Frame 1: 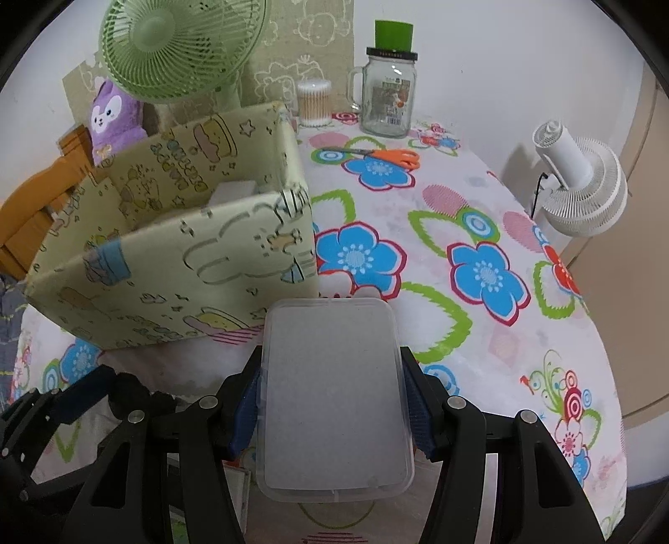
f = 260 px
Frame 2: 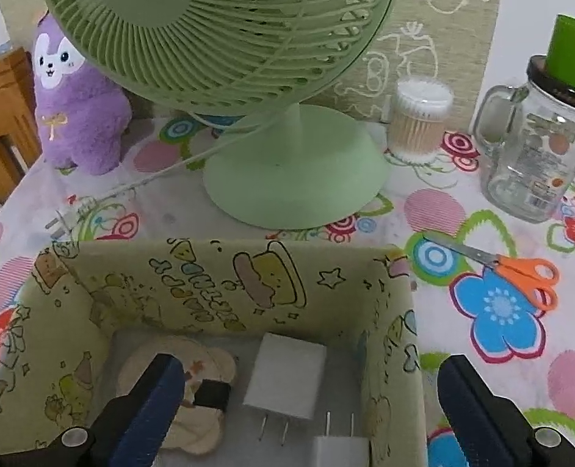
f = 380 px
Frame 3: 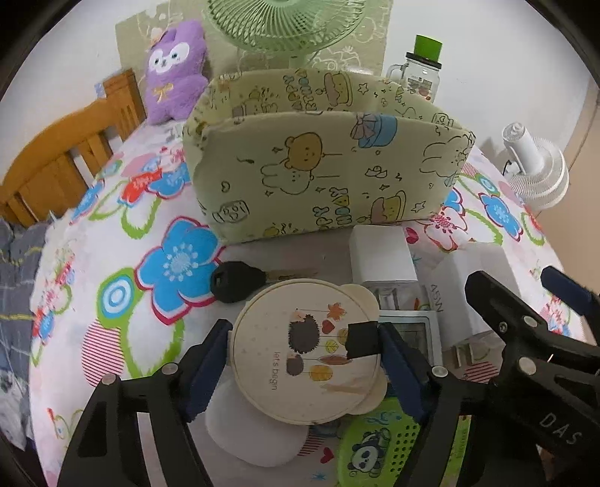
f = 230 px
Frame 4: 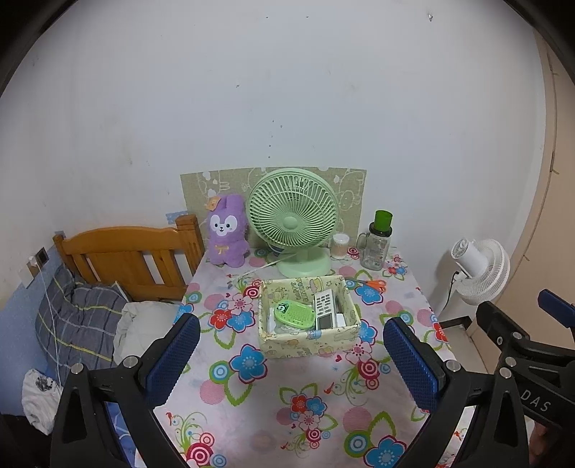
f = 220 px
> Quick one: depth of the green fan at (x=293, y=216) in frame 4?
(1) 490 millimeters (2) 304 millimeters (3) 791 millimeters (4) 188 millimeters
1
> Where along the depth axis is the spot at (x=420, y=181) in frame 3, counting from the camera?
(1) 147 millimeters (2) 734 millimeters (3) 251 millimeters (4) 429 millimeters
1
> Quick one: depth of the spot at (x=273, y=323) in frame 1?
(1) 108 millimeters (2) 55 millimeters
1
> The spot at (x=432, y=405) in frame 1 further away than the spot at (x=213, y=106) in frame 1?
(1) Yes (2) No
2
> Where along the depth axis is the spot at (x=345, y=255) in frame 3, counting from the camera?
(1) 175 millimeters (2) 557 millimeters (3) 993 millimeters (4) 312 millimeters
1
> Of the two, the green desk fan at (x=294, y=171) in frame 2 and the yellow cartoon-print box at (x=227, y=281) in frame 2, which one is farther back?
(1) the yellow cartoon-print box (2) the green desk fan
2
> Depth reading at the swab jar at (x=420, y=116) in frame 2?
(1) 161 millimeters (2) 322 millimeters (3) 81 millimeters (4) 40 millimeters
2
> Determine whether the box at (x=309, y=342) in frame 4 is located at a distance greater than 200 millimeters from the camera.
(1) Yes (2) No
1
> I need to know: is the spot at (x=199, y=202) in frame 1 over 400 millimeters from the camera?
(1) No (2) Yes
1
